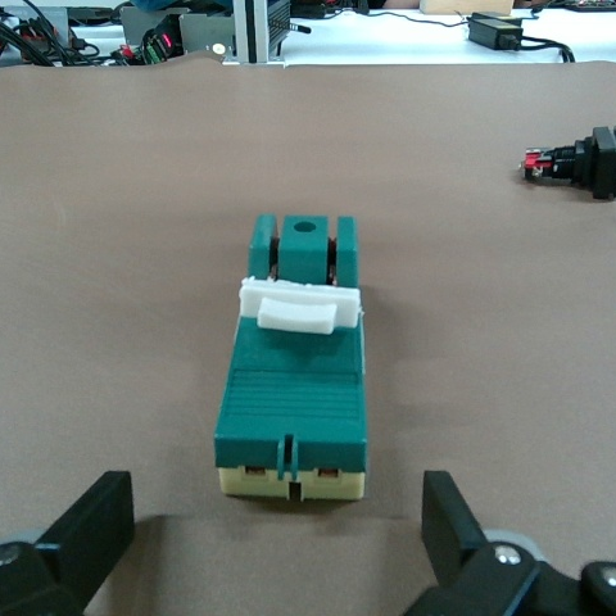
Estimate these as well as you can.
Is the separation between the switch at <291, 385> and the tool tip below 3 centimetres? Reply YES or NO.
NO

